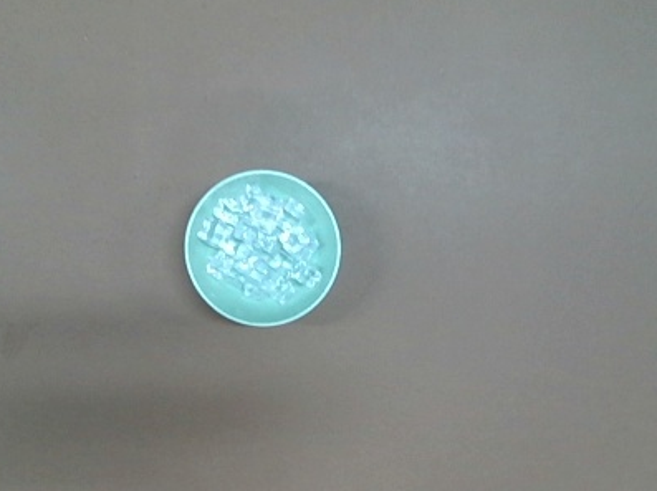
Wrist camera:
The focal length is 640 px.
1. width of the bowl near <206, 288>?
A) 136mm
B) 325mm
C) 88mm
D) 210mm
A
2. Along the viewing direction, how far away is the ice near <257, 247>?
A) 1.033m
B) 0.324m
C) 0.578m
C
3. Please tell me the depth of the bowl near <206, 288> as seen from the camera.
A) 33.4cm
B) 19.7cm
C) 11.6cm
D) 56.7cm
D
